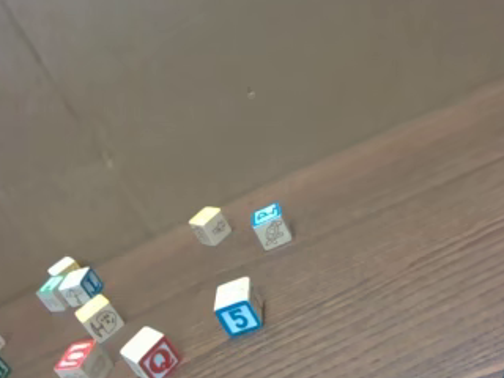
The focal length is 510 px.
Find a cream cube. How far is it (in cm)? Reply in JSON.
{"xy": [100, 318], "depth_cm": 48.9}
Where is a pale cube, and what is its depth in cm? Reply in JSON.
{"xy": [82, 369], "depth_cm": 42.3}
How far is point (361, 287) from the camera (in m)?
0.394
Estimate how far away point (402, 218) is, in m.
0.448
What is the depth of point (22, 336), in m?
0.581
